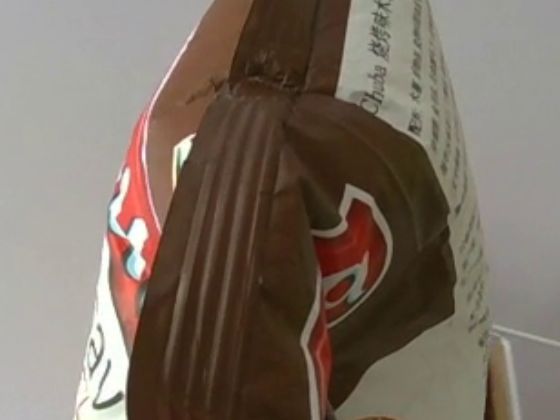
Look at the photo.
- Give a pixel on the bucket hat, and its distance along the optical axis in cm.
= Not in this picture.
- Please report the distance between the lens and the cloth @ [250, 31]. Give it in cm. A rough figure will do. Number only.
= No cloth visible.
- Where in the image do you see the packet, and how far from the camera (in cm)?
= [284, 293], 10 centimetres
